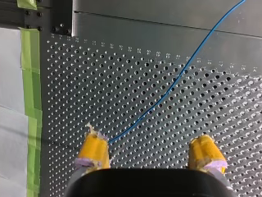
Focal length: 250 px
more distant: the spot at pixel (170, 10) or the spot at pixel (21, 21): The spot at pixel (21, 21).
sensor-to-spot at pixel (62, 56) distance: 56 centimeters.
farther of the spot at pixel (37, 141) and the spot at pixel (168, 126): The spot at pixel (37, 141).
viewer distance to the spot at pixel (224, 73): 45 centimeters.
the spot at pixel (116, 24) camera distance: 50 centimeters.
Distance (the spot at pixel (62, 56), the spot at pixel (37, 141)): 25 centimeters.
